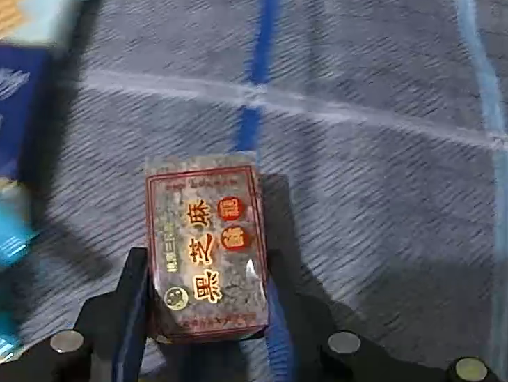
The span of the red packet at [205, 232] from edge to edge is 3.0 cm.
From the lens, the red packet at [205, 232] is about 11.0 cm away.
